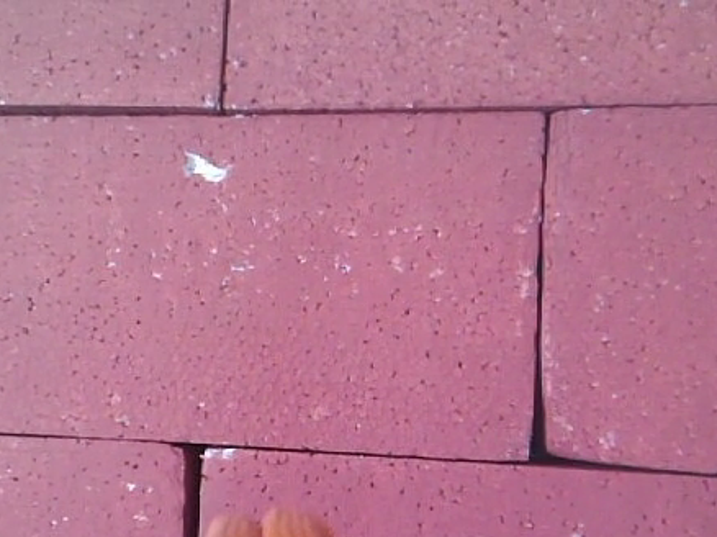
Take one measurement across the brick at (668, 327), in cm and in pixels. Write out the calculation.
True span: about 11.5 cm
Edge pixels: (668, 110), (668, 467)
Apparent span = 467 - 110 = 357 px
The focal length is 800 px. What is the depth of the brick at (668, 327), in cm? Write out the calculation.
Depth = focal length * true span / apparent span = 800 * 11.5 / 357 = 25.8 cm
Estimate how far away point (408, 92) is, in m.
0.28
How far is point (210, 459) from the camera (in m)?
0.28
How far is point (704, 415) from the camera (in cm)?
25.8
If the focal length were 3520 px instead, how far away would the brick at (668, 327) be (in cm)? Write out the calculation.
Depth = focal length * true span / apparent span = 3520 * 11.5 / 357 = 113.4 cm
